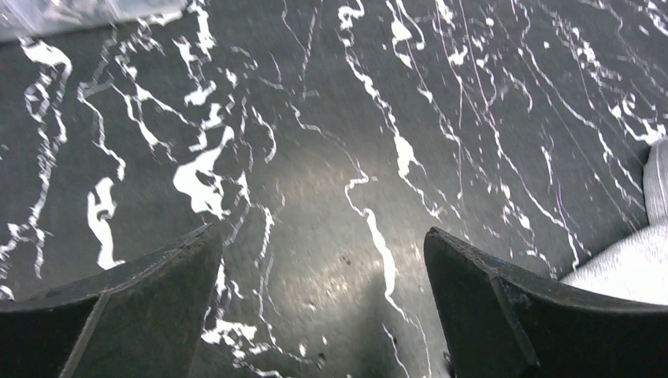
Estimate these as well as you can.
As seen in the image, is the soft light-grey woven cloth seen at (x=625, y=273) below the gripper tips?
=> Yes.
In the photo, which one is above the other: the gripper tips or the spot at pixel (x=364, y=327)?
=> In the photo, the gripper tips are above the spot at pixel (x=364, y=327).
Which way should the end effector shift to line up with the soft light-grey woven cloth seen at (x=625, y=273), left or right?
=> Relative to the end effector, the soft light-grey woven cloth seen at (x=625, y=273) falls on the right.
